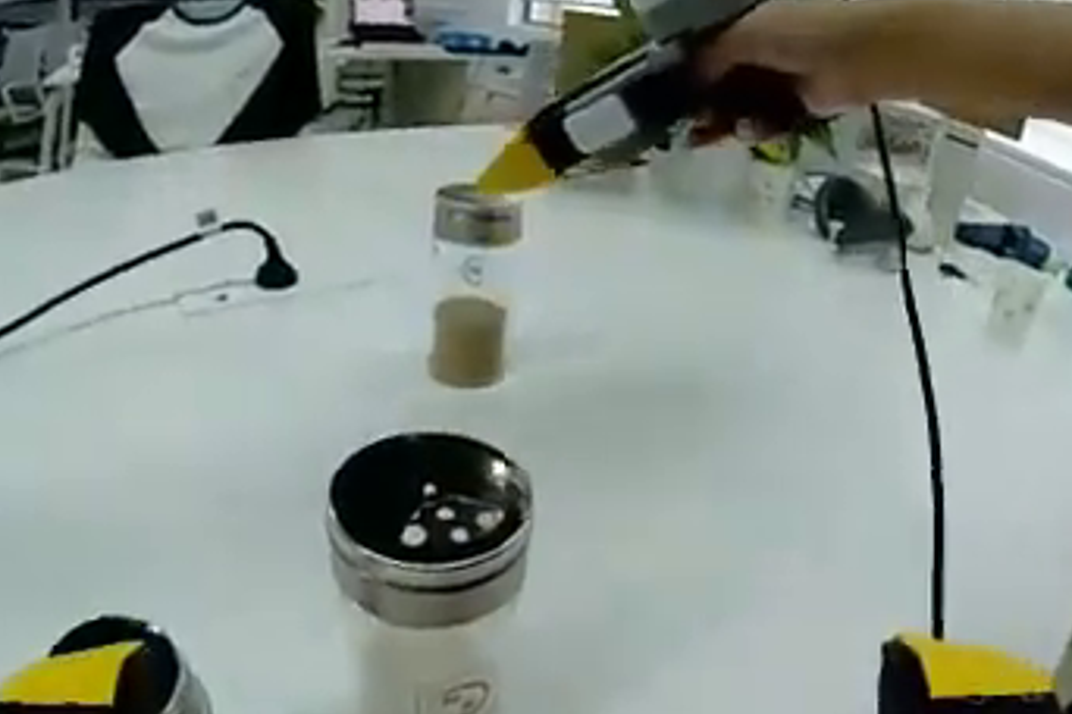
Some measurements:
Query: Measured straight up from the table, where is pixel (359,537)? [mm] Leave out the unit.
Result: 122
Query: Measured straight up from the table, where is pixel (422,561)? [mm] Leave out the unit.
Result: 122
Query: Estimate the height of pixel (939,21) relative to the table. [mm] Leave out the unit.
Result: 276
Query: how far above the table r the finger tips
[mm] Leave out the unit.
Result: 131
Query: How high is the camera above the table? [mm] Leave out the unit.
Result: 237
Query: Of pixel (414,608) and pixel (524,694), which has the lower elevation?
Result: pixel (524,694)
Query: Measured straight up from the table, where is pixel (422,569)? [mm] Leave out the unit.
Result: 121
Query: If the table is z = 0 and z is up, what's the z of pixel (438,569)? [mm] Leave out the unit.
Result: 121
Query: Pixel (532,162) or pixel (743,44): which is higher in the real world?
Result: pixel (743,44)
